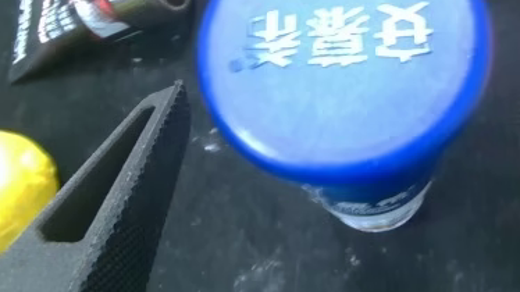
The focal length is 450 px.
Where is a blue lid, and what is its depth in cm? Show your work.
Location: (345, 29)
Opposite edges: (199, 49), (490, 49)
Size in the image = 490 − 199 = 291 px
Real size ≈ 4.8 cm
Distance = focal length × real size / size in the image = 450 × 4.8 / 291 = 7.4 cm
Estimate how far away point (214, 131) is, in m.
0.261
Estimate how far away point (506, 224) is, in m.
0.224
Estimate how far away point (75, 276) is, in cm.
7.0
